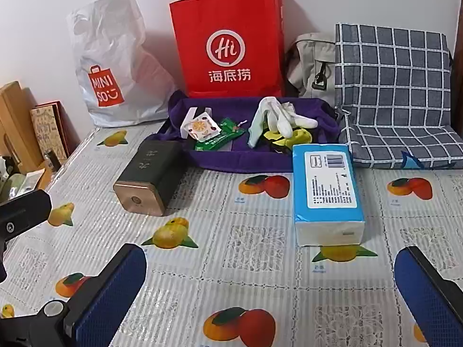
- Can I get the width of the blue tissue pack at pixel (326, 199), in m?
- 0.088 m
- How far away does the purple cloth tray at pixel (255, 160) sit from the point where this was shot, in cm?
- 49.4 cm
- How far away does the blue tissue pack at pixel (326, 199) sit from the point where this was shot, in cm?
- 37.2 cm
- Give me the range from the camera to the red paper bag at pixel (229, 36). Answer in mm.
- 573 mm
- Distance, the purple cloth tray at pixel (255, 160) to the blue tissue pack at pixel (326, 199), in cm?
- 16.4 cm
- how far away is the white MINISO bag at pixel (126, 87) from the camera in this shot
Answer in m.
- 0.571 m
